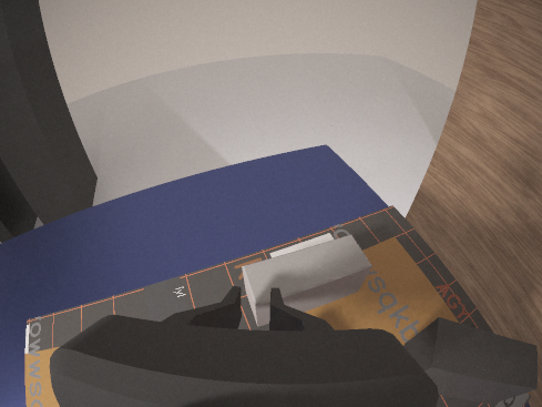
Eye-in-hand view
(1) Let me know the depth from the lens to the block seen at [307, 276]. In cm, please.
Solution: 16.9
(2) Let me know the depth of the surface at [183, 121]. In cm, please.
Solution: 220.3
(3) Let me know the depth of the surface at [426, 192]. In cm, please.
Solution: 57.4
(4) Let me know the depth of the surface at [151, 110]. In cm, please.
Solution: 247.5
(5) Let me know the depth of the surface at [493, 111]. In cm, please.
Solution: 34.6
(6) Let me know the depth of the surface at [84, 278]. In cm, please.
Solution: 20.7
